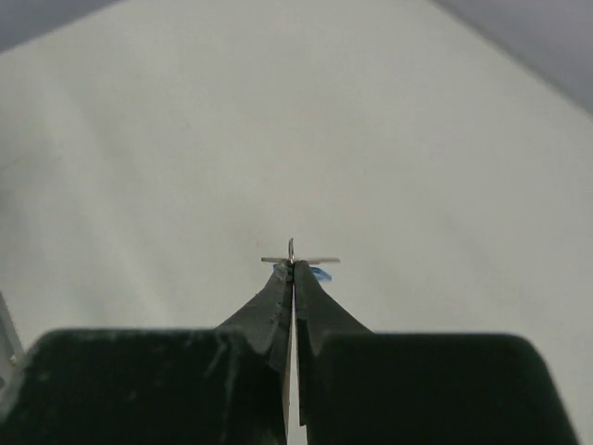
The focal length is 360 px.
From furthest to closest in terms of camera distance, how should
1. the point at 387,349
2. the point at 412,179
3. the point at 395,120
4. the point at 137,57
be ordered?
the point at 137,57
the point at 395,120
the point at 412,179
the point at 387,349

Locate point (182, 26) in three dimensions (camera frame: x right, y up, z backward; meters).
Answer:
(-0.179, 0.309, -0.556)

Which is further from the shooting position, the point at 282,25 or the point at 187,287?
the point at 282,25

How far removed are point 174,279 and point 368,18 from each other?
1.588ft

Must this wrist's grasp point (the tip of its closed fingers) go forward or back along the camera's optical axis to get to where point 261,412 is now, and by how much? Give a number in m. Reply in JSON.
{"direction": "back", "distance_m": 0.098}

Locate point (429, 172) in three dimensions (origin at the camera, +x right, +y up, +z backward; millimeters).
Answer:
(161, 64, -439)

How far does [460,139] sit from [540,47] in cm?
19.2

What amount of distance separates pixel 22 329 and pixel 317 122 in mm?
407

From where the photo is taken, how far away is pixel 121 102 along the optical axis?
1.619ft

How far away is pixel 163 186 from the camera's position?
43.6 centimetres

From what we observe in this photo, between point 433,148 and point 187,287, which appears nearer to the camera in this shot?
point 187,287

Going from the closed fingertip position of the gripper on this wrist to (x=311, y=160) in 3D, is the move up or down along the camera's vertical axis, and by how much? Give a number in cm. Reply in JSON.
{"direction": "up", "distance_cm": 9.7}

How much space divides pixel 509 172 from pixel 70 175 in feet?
1.775

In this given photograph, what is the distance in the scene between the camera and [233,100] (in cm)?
49.2

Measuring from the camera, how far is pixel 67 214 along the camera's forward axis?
422mm

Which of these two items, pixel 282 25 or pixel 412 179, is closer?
pixel 412 179

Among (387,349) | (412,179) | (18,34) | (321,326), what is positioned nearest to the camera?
(387,349)

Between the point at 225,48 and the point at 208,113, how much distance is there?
0.125 m

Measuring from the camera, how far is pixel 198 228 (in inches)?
16.23

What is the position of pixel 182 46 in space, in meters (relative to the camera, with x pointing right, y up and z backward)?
(-0.173, 0.268, -0.537)

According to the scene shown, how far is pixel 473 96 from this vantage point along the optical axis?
490 millimetres

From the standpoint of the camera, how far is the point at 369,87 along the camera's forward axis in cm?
49.9

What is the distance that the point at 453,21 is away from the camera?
0.555 m

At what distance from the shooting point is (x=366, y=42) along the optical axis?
53.7 centimetres

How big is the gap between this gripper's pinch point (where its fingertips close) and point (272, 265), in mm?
245

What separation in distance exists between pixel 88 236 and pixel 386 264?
33.8cm

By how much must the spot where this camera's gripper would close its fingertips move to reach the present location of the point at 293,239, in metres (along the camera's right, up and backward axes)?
(-0.004, 0.001, -0.255)
